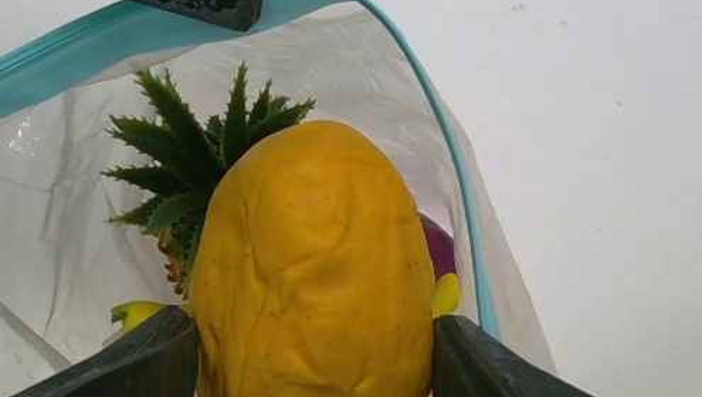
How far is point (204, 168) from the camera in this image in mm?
206

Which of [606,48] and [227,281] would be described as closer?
[227,281]

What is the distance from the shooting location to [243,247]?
12.5cm

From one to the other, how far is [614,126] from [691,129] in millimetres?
59

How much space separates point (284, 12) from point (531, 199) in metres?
0.316

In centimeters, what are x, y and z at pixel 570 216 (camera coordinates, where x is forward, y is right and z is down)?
(42.3, 14.9, 1.3)

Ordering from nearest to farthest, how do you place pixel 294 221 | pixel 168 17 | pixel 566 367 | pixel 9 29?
pixel 294 221 → pixel 168 17 → pixel 566 367 → pixel 9 29

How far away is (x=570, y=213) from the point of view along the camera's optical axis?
42.4cm

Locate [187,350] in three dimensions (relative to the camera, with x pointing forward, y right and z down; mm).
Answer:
(130, -36, 33)

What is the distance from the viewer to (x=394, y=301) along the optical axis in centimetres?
12.1

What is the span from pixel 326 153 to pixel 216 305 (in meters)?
0.040

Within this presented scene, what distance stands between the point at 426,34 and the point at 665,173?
0.199 meters

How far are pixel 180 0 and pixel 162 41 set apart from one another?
0.026m

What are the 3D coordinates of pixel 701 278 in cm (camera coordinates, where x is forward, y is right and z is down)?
(41.8, 23.6, 5.5)

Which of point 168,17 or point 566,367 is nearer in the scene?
point 168,17

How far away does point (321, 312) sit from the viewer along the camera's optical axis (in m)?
0.115

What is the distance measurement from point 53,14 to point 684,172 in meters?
0.464

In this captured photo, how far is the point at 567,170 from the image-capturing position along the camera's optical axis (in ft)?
1.433

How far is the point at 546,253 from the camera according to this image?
0.410 meters

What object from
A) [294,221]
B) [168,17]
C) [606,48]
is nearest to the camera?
[294,221]

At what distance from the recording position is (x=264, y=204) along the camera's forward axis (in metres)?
0.122

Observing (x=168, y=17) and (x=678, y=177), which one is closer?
(x=168, y=17)

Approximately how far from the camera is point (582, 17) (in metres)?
0.490
